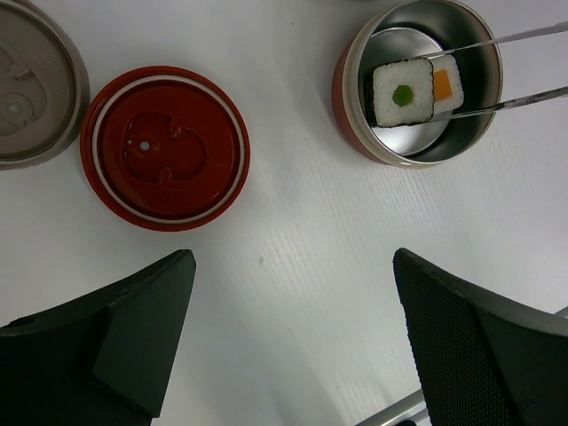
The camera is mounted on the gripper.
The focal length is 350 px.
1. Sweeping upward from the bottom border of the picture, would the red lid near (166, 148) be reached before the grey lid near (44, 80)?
yes
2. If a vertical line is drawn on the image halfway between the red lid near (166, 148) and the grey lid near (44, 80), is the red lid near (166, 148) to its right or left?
right
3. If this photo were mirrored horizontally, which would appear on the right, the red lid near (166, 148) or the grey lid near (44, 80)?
the grey lid
